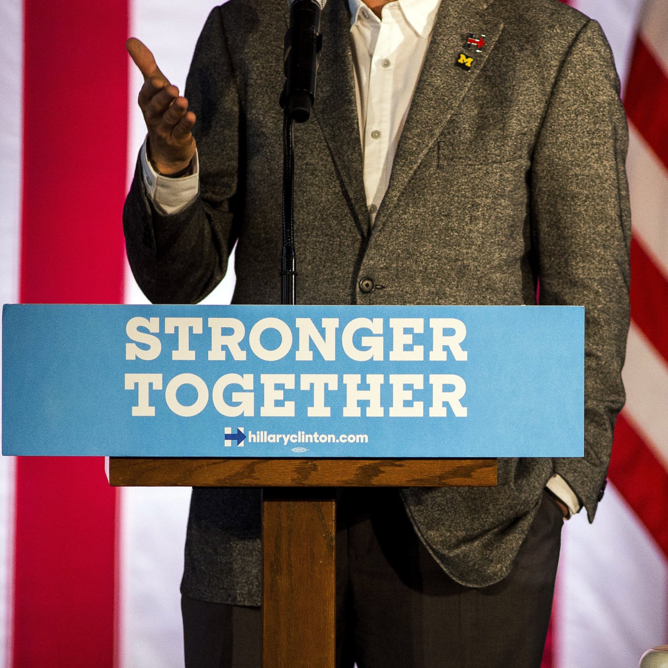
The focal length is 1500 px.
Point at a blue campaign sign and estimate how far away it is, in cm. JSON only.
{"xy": [292, 382], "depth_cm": 151.7}
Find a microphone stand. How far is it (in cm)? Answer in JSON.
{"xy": [288, 220], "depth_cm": 172.2}
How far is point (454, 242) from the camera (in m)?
2.07
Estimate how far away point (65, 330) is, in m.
1.53
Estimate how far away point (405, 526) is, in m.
2.02
